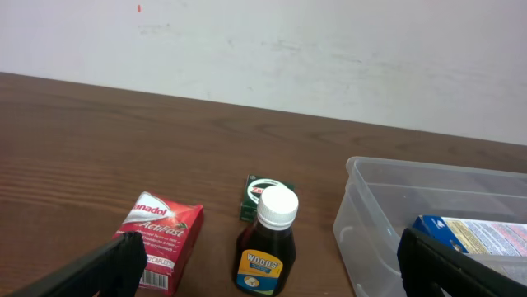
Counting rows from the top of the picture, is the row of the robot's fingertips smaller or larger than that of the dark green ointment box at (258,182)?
larger
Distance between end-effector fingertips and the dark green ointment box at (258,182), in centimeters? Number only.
24.9
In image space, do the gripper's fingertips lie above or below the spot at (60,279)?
above
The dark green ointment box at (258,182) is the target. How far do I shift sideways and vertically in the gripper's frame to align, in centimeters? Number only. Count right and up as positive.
(-0.9, -11.8)
